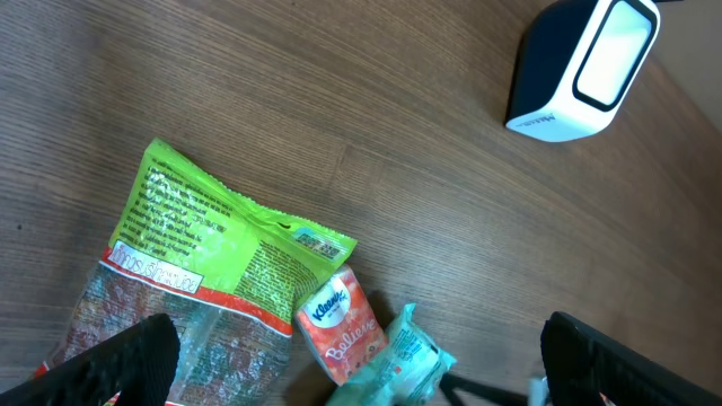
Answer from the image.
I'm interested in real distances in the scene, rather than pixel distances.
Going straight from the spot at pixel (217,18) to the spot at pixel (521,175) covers 12.3 inches.
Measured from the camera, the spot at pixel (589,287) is 18.3 inches away.
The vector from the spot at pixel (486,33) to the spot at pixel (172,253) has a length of 12.8 inches.
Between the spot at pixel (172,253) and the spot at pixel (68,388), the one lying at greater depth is the spot at pixel (172,253).
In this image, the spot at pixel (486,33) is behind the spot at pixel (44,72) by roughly 5.8 inches.
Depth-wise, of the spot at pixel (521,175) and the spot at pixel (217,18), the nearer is the spot at pixel (217,18).
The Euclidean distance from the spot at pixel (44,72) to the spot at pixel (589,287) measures 22.2 inches.
